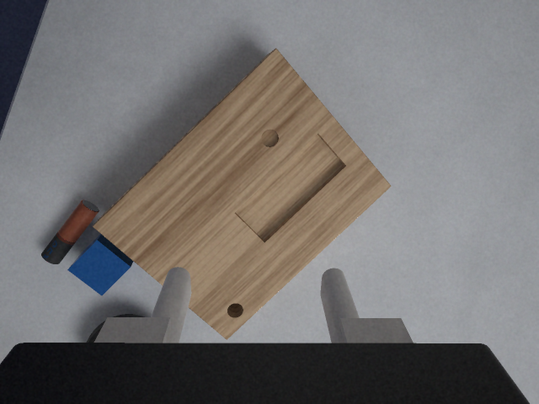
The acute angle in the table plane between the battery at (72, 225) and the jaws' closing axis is 52 deg.
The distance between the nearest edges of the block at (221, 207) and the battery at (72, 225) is 0.3 centimeters.
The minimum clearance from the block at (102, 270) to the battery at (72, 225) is 0.8 centimeters.
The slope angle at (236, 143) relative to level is 0 deg.
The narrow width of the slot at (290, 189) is 3.1 centimeters.
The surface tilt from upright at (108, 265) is 90 deg.
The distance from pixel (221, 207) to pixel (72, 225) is 10.8 centimeters.
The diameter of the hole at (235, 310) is 1.2 centimeters.
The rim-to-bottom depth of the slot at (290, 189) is 0.6 centimeters.
